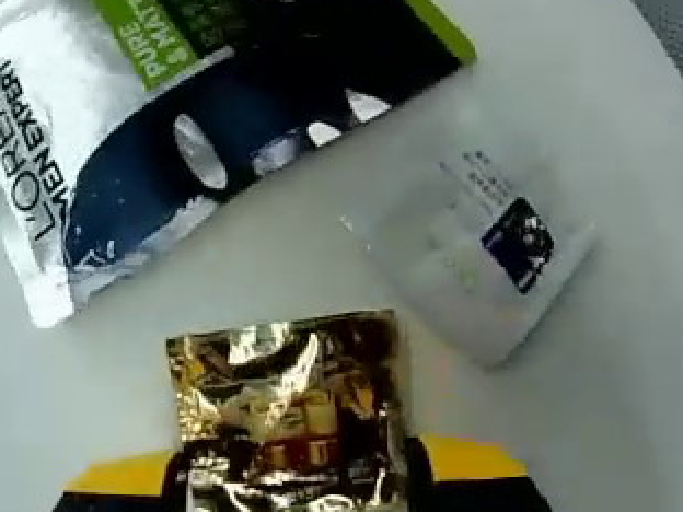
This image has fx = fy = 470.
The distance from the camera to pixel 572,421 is 13.4 centimeters.
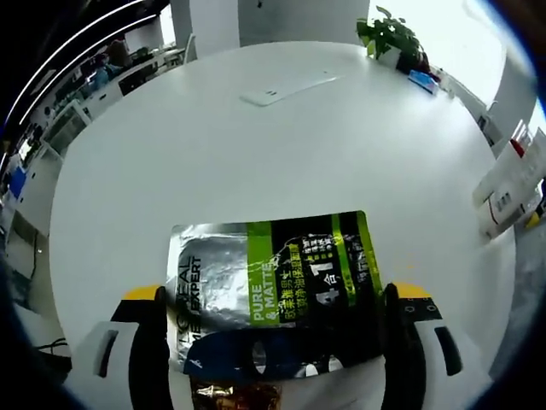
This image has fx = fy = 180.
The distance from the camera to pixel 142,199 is 14.7 centimeters.
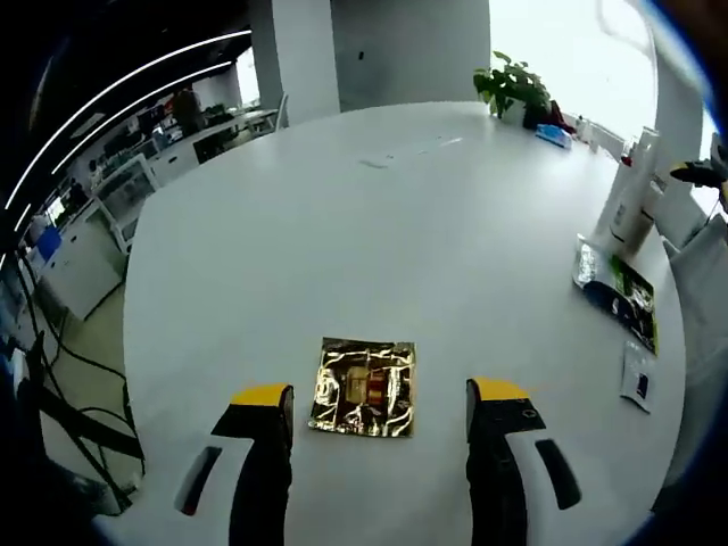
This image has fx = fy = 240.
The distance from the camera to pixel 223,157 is 58.3 centimeters.
